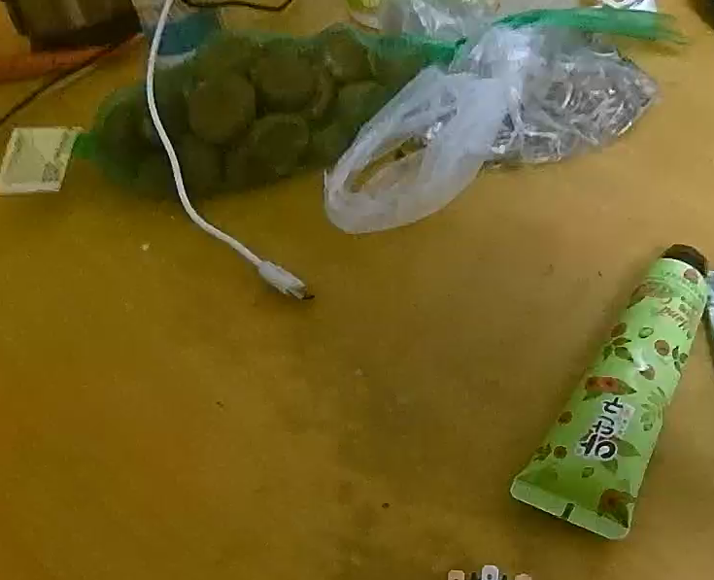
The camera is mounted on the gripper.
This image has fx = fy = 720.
Input: How far does the camera sit from pixel (613,564)? Reply in plain English.
Output: 19.4 centimetres.
Input: For this image, determine the depth of pixel (644,44). Reply in plain English.
Output: It's about 37.9 centimetres away.
Input: Tell me if pixel (571,573) is nearer to the camera than 40 centimetres. Reply YES or NO.
Output: YES.
